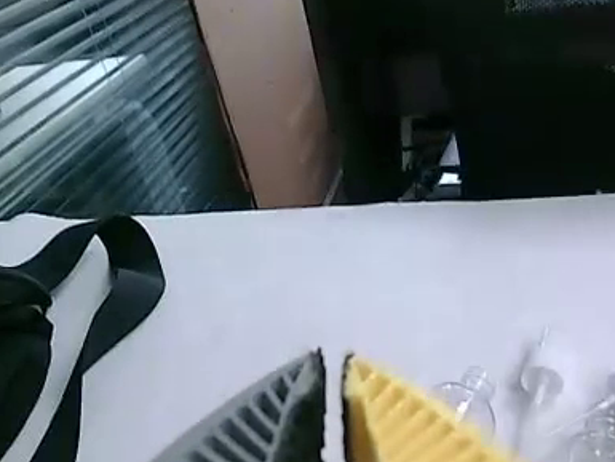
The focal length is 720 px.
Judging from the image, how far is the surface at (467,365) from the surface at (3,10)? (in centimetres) Around 61.9 centimetres, point to point.
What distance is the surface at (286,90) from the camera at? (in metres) The depth is 1.211 metres.
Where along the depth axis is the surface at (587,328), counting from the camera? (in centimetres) That's 41.2 centimetres.
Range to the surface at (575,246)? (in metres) Roughly 0.470 metres.
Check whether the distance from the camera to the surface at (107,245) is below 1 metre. yep
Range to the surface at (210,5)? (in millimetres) It's roughly 982 millimetres from the lens.
